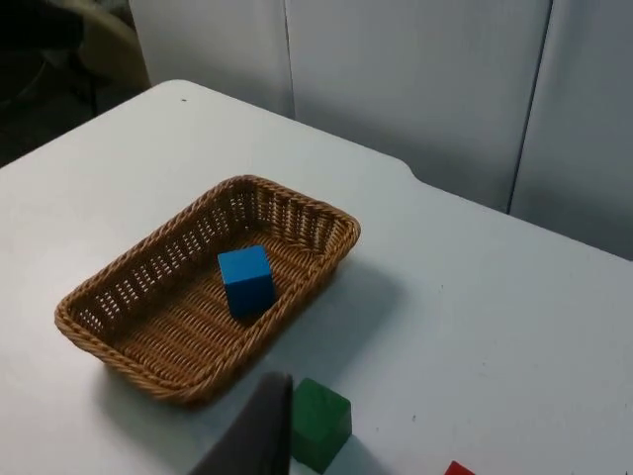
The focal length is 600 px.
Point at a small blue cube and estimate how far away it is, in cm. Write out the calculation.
Position in the image: (244, 267)
Edge pixels: (240, 250), (255, 312)
Size in the image = √((255 - 240)² + (312 - 250)²) = 64 px
Real size ≈ 7.0 cm
Depth = focal length × real size / size in the image = 600 × 7.0 / 64 = 65.6 cm
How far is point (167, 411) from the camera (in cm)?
58.1
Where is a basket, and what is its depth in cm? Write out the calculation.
Position in the image: (150, 316)
Edge pixels: (159, 228), (273, 339)
Size in the image = √((273 - 159)² + (339 - 228)²) = 159 px
Real size ≈ 18.0 cm
Depth = focal length × real size / size in the image = 600 × 18.0 / 159 = 67.9 cm
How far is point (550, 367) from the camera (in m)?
0.601
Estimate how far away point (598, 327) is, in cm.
63.7
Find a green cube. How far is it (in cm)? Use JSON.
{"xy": [321, 413], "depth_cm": 51.4}
